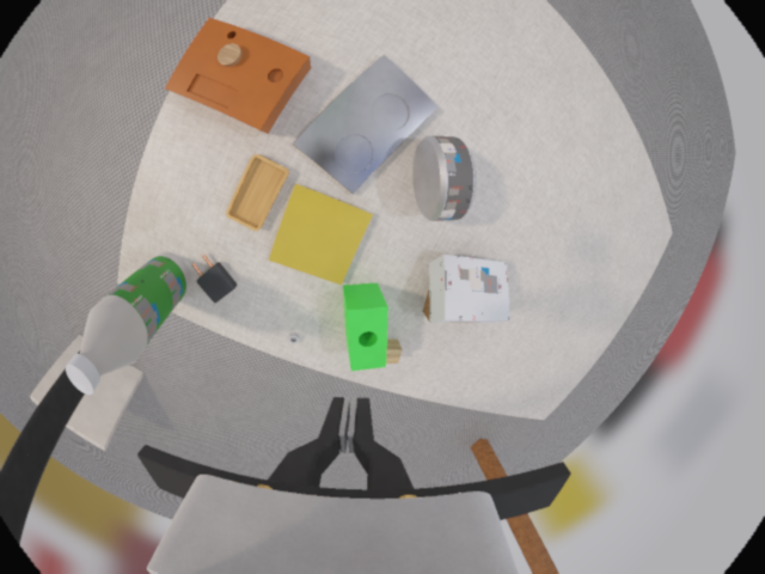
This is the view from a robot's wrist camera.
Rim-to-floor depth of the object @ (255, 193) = 0.3 inches
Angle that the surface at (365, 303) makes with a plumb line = 1 degree
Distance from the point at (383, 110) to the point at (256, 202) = 6.4 inches
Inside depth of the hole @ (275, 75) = 0.2 inches
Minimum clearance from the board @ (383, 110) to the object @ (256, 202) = 0.9 inches
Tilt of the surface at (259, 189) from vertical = 90 degrees
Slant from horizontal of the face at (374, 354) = 0 degrees
